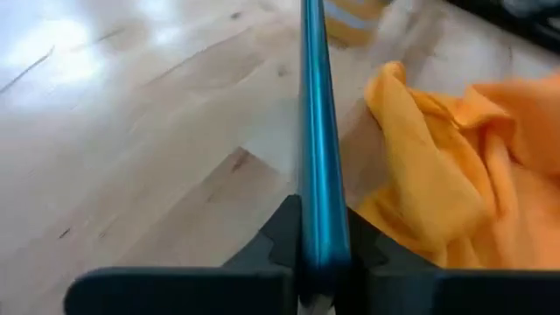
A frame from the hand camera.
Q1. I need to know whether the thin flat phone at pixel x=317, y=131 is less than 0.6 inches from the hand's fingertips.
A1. No.

